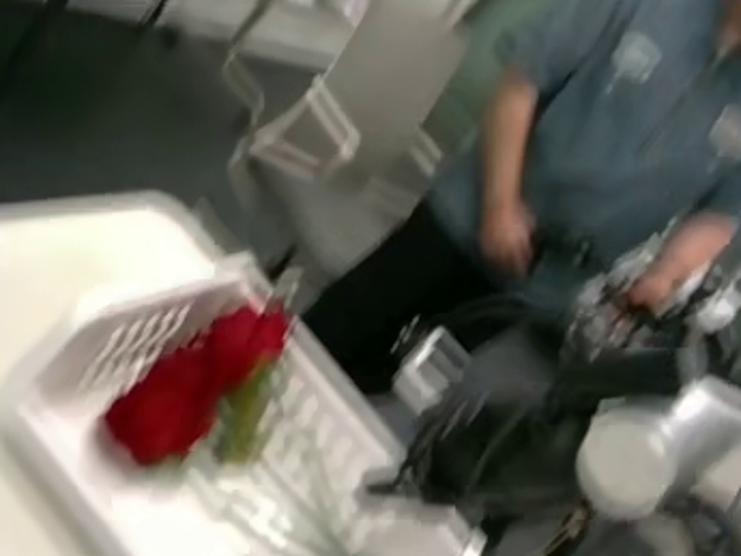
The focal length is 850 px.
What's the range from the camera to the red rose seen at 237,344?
~30.0in.
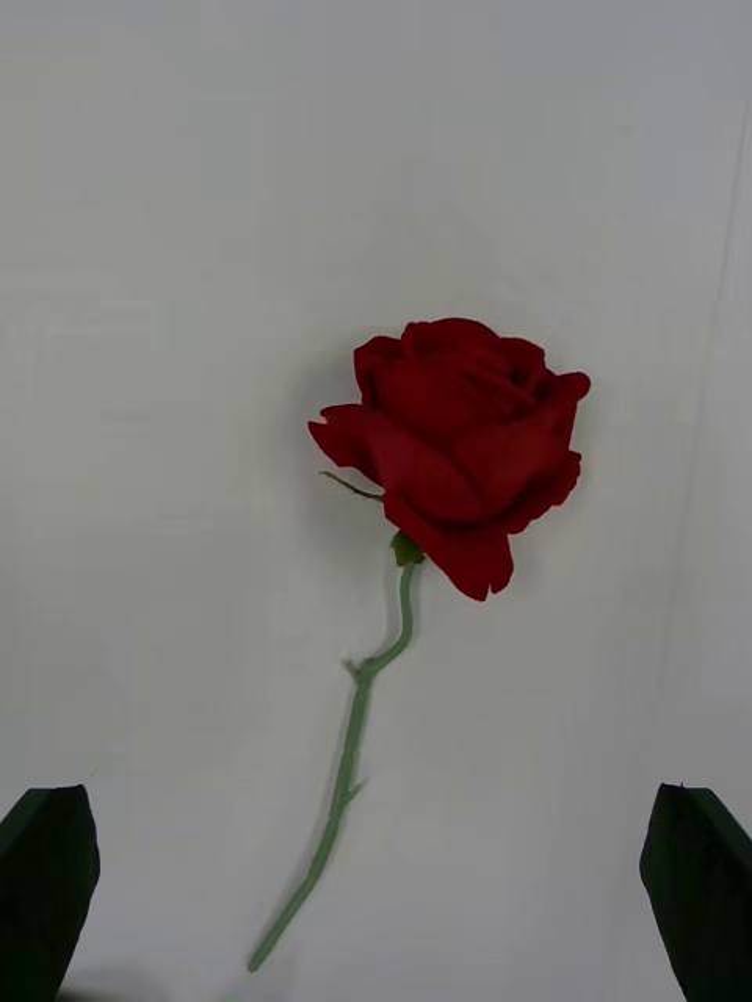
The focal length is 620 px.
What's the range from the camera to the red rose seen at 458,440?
~7.7in.
